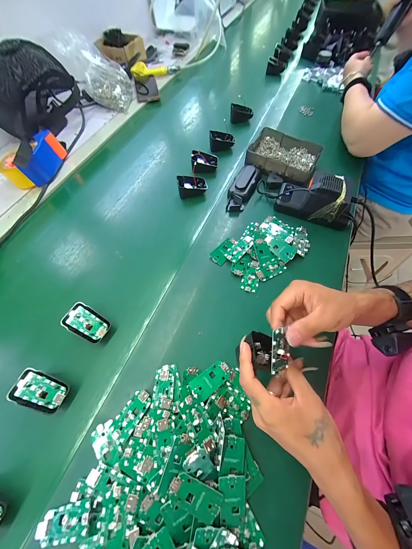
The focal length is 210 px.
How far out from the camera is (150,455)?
262 millimetres

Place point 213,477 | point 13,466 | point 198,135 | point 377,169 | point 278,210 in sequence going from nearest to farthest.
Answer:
point 213,477, point 13,466, point 278,210, point 377,169, point 198,135

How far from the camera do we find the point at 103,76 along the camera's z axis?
2.194 ft

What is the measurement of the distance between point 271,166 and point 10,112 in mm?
740

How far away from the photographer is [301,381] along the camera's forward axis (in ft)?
0.808

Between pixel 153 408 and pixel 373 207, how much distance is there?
73.2cm

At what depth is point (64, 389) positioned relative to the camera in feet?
1.003

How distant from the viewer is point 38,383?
301 mm

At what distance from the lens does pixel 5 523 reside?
259mm

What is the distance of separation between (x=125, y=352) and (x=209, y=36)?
1260mm

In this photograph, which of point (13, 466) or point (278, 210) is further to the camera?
point (278, 210)

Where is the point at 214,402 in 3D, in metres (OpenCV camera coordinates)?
(0.012, 0.180, 0.290)

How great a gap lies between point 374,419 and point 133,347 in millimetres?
400

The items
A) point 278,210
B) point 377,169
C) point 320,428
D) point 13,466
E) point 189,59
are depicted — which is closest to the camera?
point 320,428

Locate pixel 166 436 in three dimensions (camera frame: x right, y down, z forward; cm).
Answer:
(-5.1, 21.0, 26.8)

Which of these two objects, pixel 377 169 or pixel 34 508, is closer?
pixel 34 508

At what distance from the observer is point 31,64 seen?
0.567 meters

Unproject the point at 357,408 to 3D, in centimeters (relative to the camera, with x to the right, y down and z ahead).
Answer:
(25.4, 22.4, 34.8)

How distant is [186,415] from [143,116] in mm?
900

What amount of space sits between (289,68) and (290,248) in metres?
0.952

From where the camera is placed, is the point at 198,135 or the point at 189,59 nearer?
the point at 198,135

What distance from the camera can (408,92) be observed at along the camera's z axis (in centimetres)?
41.3

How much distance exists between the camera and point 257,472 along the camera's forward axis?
0.878 ft
